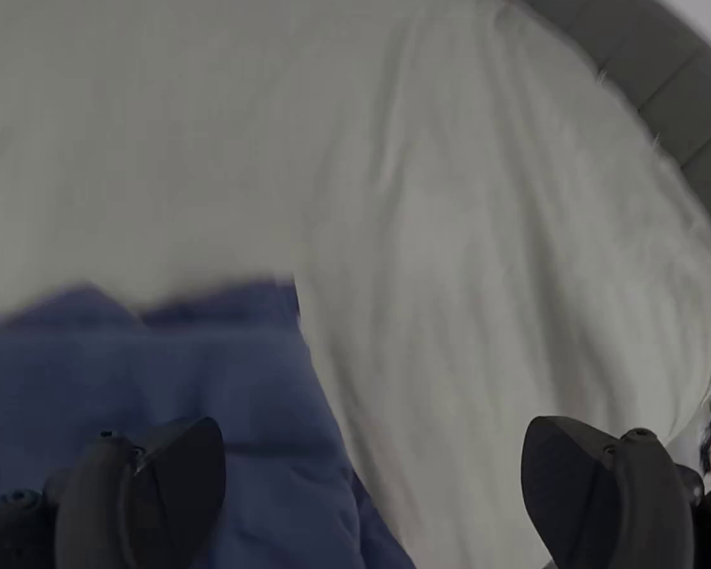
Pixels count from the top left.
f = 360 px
Prompt: What's the distance from my viewpoint to the surface at column 445, row 347? Round it.
Response: 9 inches

Prompt: Let me know the depth of the surface at column 500, row 554. Round it.
Response: 7 inches

Prompt: What's the 3D distance the surface at column 378, row 492 to the surface at column 445, row 347? Round it.
Response: 4 inches

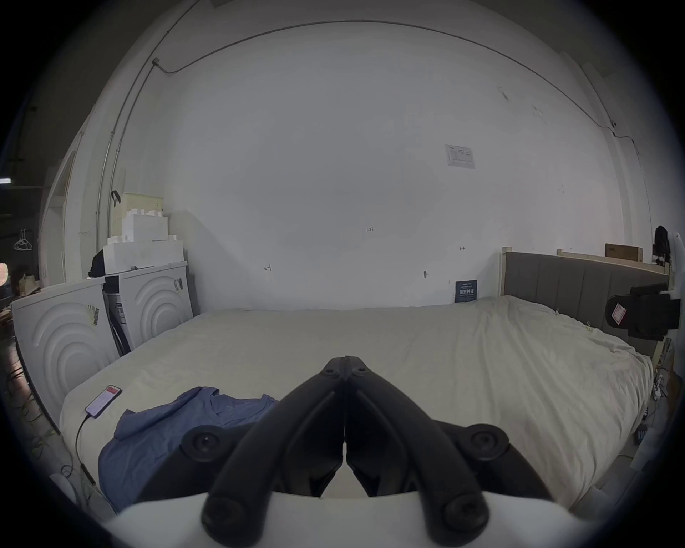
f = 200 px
Prompt: What's the distance from my viewpoint to the surface at column 448, row 329? Round it.
Response: 30 inches

Prompt: Let me know the depth of the surface at column 234, row 351. Round it.
Response: 26 inches

Prompt: What's the 3D distance the surface at column 280, row 240 to the surface at column 234, row 351? Round it.
Response: 29 inches

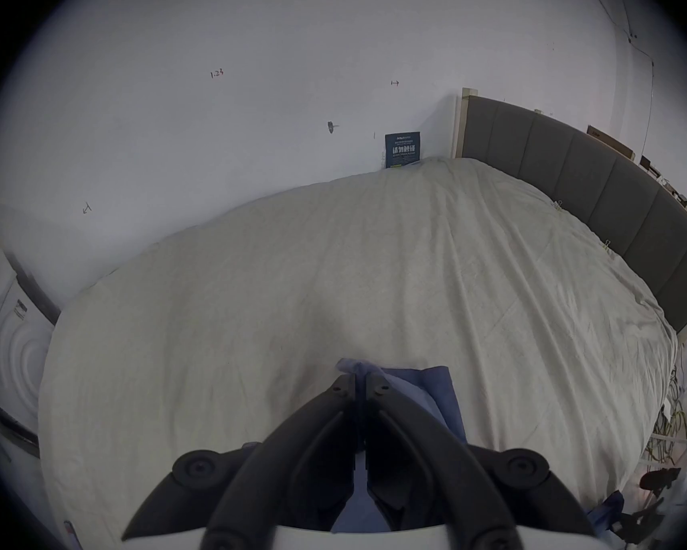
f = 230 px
Prompt: What's the distance from my viewpoint to the surface at column 242, row 280? Round it.
Response: 17 inches

Prompt: Let me know the depth of the surface at column 238, row 185. Round it.
Response: 28 inches

Prompt: What's the 3D distance the surface at column 445, row 315 to the surface at column 238, row 185? Round it.
Response: 30 inches

